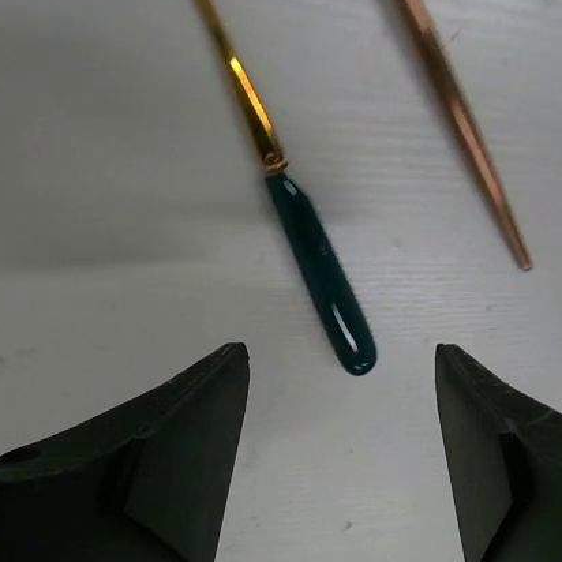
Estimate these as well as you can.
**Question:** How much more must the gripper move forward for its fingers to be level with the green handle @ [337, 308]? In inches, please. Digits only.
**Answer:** 1.4

